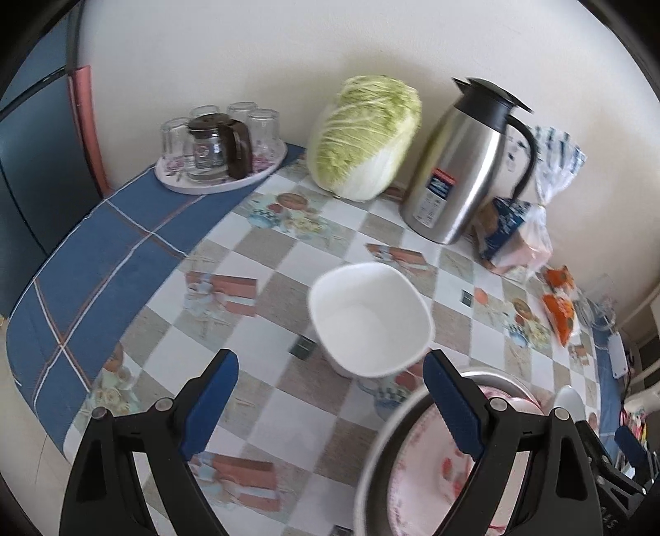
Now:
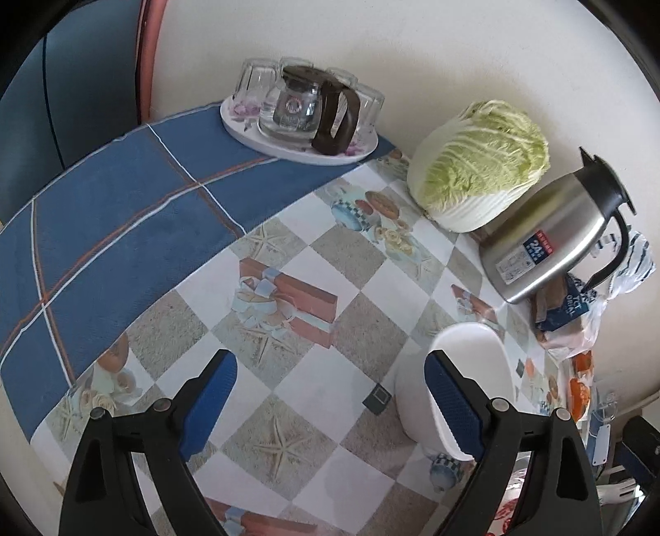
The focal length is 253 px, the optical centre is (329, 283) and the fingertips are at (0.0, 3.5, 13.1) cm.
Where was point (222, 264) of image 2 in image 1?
[173, 281]
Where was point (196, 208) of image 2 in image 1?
[151, 250]
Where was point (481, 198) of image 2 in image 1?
[365, 164]
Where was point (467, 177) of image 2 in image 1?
[345, 152]
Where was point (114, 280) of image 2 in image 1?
[107, 312]
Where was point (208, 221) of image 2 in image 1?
[160, 256]
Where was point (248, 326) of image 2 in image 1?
[196, 315]
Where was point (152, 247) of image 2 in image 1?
[126, 284]
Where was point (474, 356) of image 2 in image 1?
[379, 292]
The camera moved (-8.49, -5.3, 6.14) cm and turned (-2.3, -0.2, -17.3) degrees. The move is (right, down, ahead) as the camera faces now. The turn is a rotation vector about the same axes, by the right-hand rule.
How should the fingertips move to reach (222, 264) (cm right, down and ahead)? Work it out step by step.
Same point in image 1: (173, 281)
Lens distortion: too large to triangulate
Depth ≈ 20.6 cm
Right of the camera ≈ -9.3 cm
Down from the camera ≈ -1.6 cm
Offset = (right, down, depth) - fingertips = (-9.3, -1.6, 20.6) - (0.0, 3.5, 13.1) = (-9.3, -5.1, 7.5) cm
Is that point where the fingertips would close? no
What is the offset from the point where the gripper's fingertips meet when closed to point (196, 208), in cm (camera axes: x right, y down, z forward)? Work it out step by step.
Same point in image 1: (151, 250)
Lens distortion: too large to triangulate
Depth ≈ 22.3 cm
Right of the camera ≈ -13.3 cm
Down from the camera ≈ -7.5 cm
Offset = (right, down, depth) - fingertips = (-13.3, -7.5, 22.3) - (0.0, 3.5, 13.1) = (-13.3, -11.0, 9.2) cm
Is that point where the fingertips would close? no
